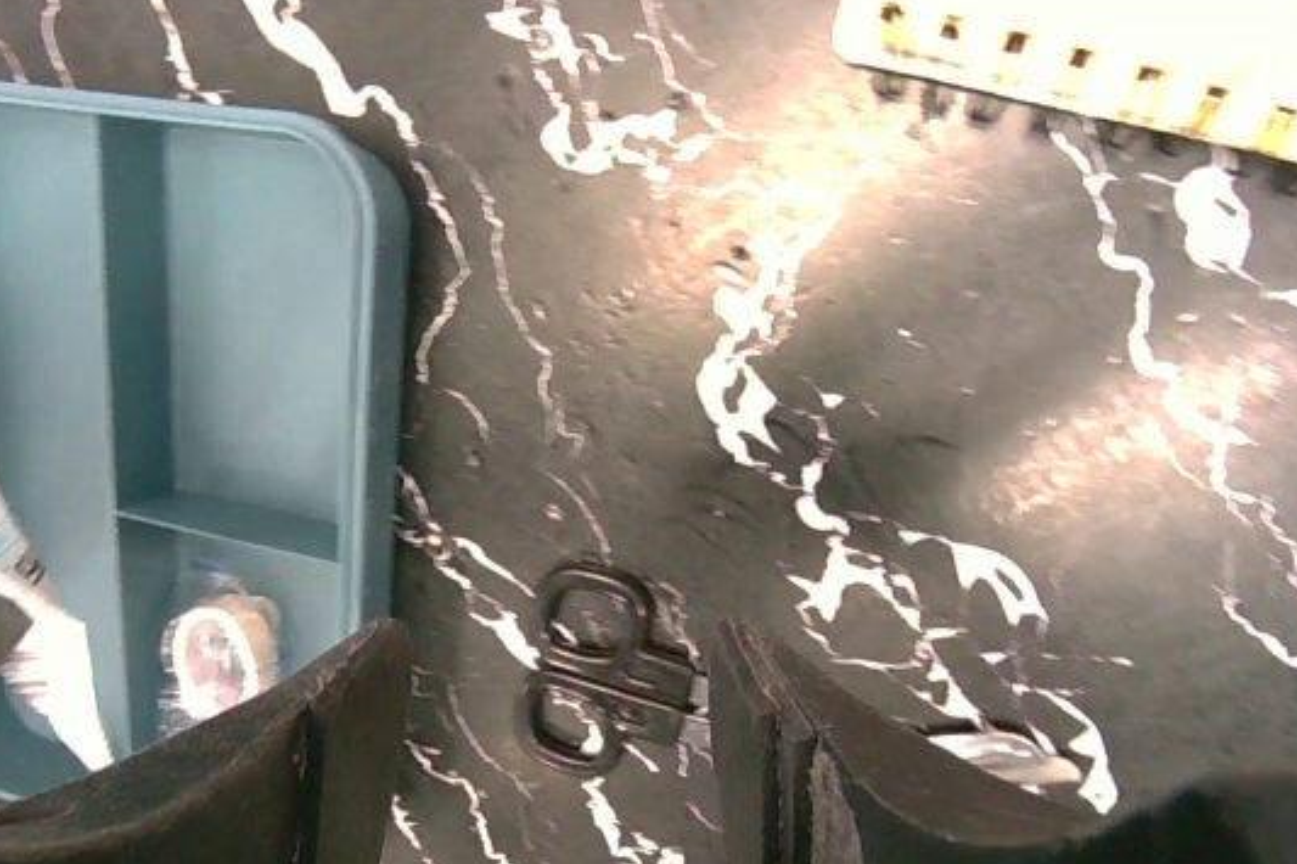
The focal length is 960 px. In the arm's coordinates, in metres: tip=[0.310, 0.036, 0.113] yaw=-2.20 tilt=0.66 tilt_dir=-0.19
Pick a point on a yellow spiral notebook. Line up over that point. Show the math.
Yellow spiral notebook: at (1123, 35)
Going straight down, the gripper lands at: (695, 487)
Gap right in the image: about 0.082 m
Gap up in the image: about 0.098 m
Image right, in the arm's axes = (cos(yaw), sin(yaw)) = (cos(-2.20), sin(-2.20)) = (-0.589, -0.808)
Image up, in the arm's axes = (-sin(yaw), cos(yaw)) = (0.808, -0.589)
Move = gap right * image right + gap up * image up = 0.082 * (-0.589, -0.808) + 0.098 * (0.808, -0.589) = (0.031, -0.124) m
Goal = tip + move = (0.310, 0.036) + (0.031, -0.124) = (0.341, -0.088) m
Distance to move = sqrt(0.031^2 + (-0.124)^2) = 0.128 m
Lined up before the move (within 0.02 m)? 0.128 >= 0.02, so no
